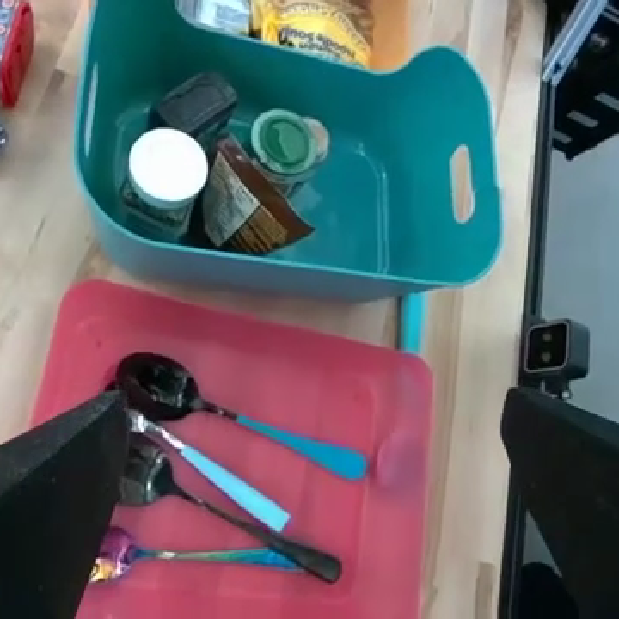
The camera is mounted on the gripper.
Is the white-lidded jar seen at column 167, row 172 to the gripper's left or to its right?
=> left
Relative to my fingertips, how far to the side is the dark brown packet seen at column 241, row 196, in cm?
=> 2.7cm left
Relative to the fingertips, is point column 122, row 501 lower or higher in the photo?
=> lower
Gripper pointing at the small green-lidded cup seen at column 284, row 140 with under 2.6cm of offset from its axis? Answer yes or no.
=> no
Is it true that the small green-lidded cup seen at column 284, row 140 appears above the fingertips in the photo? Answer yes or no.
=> yes
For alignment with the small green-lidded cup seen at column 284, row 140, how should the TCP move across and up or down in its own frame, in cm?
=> 0.1cm left, 3.9cm up
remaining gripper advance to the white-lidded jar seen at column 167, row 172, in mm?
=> 226mm
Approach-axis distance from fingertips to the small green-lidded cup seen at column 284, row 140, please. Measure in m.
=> 0.268m
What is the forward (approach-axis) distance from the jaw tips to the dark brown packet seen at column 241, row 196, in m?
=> 0.244m
